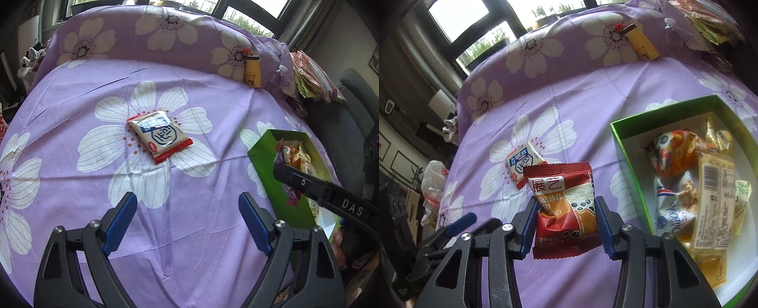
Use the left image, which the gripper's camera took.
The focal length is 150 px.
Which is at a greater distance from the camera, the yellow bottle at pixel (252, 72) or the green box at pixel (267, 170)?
yellow bottle
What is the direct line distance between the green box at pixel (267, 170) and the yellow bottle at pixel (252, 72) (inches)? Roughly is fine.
18
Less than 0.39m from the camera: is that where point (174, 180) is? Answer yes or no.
yes
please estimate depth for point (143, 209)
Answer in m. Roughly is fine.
0.16
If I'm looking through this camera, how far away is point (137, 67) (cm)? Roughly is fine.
33
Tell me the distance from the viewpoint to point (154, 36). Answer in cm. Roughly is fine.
35
